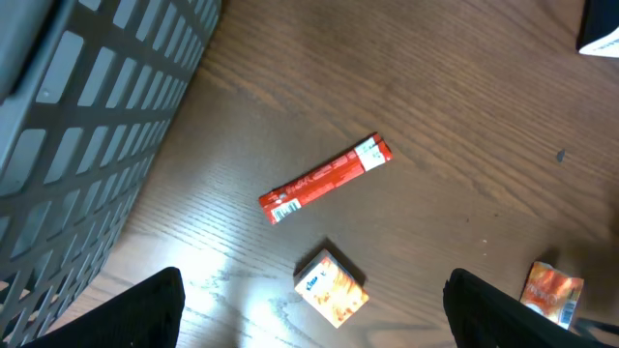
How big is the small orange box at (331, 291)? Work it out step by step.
Physical size ≈ 7.8 cm
Opposite edges: (307, 266), (352, 313)
Size in the image = √((352 − 307)² + (313 − 266)²) = 65 px
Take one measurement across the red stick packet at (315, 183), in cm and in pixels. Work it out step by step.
Physical size ≈ 15.7 cm
Opposite edges: (264, 212), (385, 145)
Size in the image = √((385 − 264)² + (212 − 145)²) = 138 px
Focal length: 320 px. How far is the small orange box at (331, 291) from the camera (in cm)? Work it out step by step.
Depth = focal length × physical size ÷ size in the image = 320 × 7.8 ÷ 65 = 38.4 cm
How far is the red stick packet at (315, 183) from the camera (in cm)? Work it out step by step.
Depth = focal length × physical size ÷ size in the image = 320 × 15.7 ÷ 138 = 36.4 cm
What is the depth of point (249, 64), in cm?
33.7
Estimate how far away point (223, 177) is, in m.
0.353
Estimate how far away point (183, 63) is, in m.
0.240
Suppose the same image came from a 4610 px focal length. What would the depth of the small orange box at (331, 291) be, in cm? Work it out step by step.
Depth = focal length × physical size ÷ size in the image = 4610 × 7.8 ÷ 65 = 553.2 cm
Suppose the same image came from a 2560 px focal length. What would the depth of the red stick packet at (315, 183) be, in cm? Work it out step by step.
Depth = focal length × physical size ÷ size in the image = 2560 × 15.7 ÷ 138 = 291.2 cm
